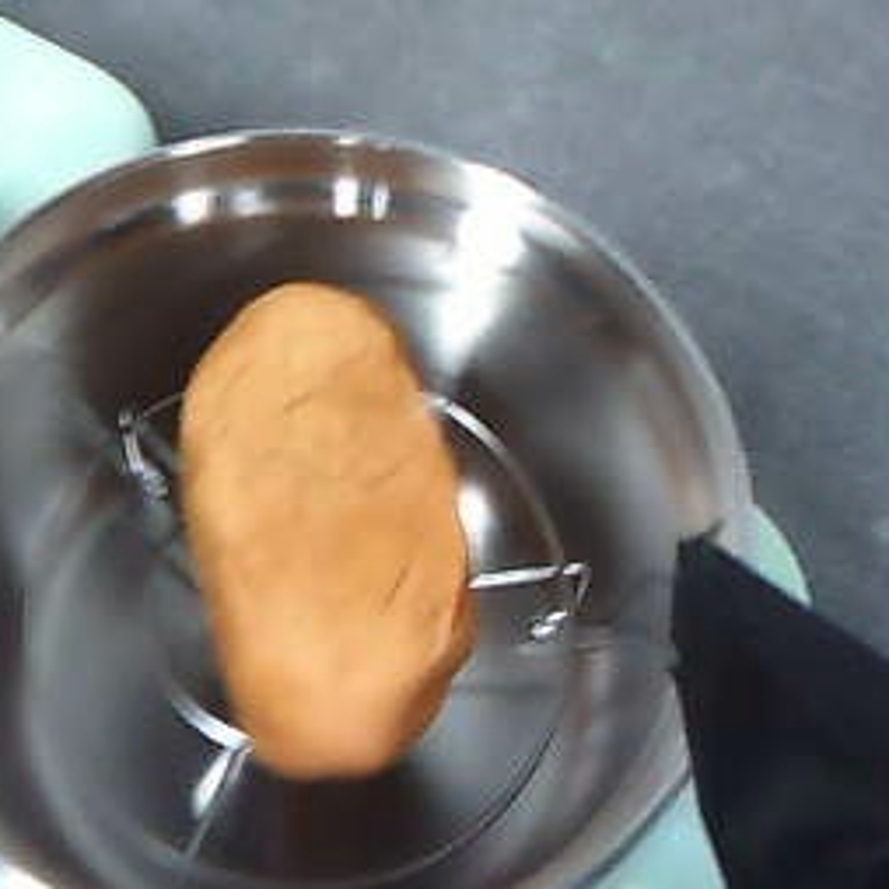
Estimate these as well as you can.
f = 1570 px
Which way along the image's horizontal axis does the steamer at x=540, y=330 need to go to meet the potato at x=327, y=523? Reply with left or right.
Left
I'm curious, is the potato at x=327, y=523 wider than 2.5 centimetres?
Yes
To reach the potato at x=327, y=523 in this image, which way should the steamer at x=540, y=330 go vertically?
Down
